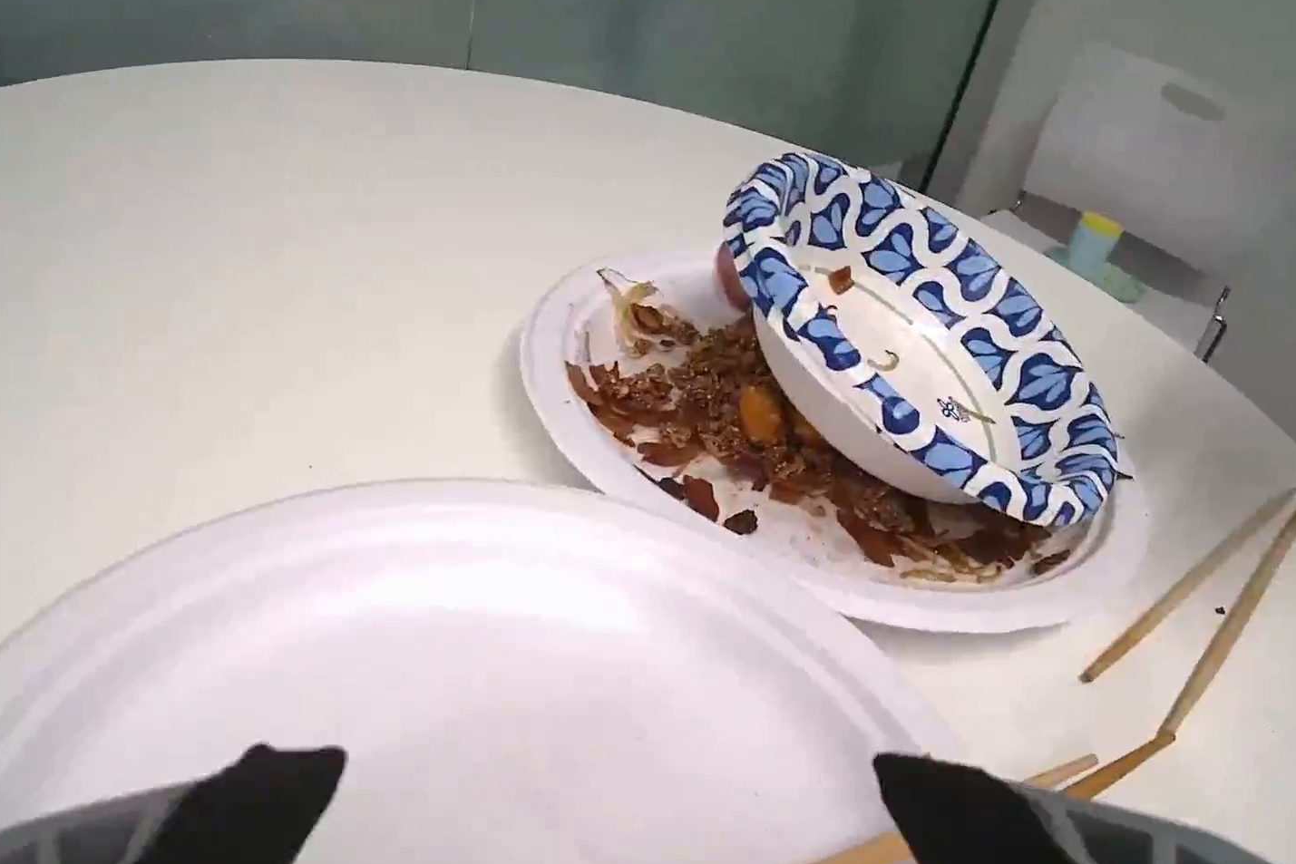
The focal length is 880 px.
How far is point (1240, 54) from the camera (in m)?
1.404
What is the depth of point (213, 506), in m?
0.270
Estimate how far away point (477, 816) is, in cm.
20.7
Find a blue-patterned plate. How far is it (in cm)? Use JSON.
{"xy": [920, 356], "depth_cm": 38.7}
